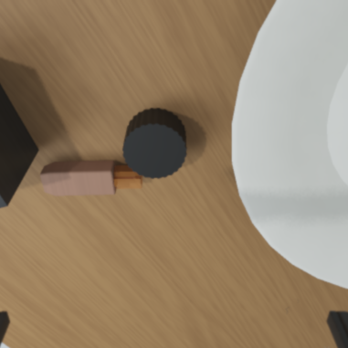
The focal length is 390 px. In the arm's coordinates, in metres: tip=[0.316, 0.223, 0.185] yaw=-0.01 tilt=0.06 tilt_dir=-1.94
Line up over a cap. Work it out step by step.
Cap: pixel (154, 144)
Going straight down, the gripper lands at: (171, 134)
Offset right in the picture ≈ -0.009 m
Offset up in the picture ≈ -0.006 m
Picture right, in the arm's axes = (cos(yaw), sin(yaw)) = (cos(-0.01), sin(-0.01)) = (1.000, -0.010)
Picture up, in the arm's axes = (-sin(yaw), cos(yaw)) = (0.010, 1.000)
Move = offset right × picture right + offset up × picture up = -0.009 × (1.000, -0.010) + (-0.006) × (0.010, 1.000) = (-0.009, -0.006) m
New position = tip + move = (0.316, 0.223) + (-0.009, -0.006) = (0.307, 0.217) m
Length of the move = √((-0.009)² + (-0.006)²) = 0.011 m
Lined up already (within 0.02 m)? 0.011 < 0.02, so yes
